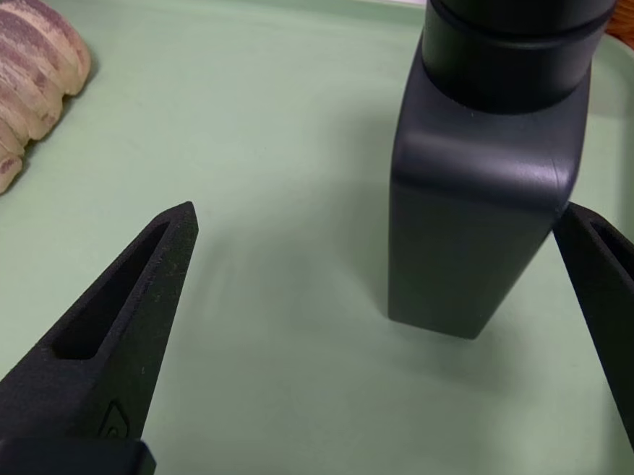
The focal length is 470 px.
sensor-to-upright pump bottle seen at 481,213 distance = 9.2 centimetres
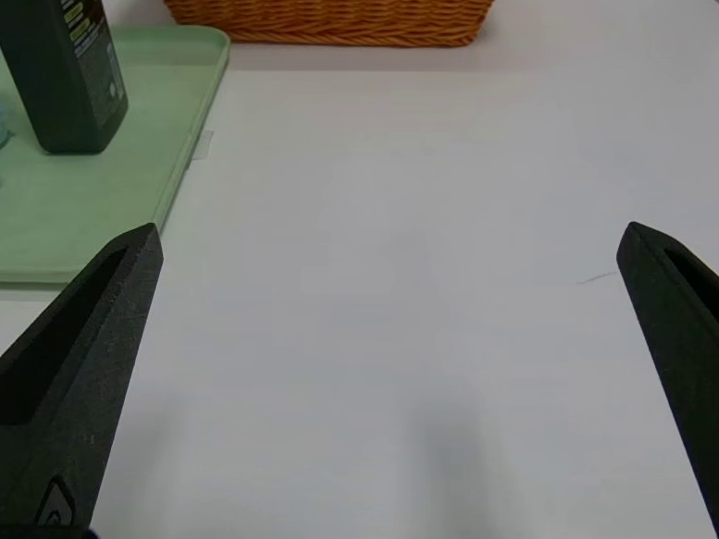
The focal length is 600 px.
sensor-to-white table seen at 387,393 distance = 22.3 centimetres
